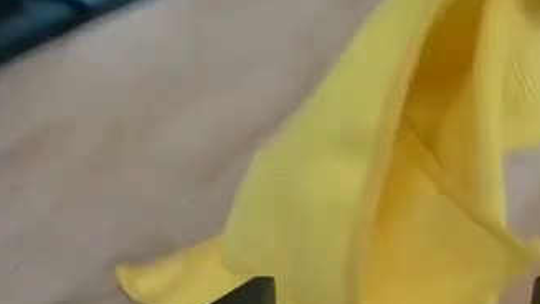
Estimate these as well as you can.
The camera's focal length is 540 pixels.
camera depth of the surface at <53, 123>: 12.7 inches
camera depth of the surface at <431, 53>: 6.4 inches
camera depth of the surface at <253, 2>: 16.2 inches
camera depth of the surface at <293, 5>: 16.2 inches
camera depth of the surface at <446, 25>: 6.2 inches
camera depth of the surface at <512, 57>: 6.1 inches
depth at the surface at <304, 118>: 6.8 inches
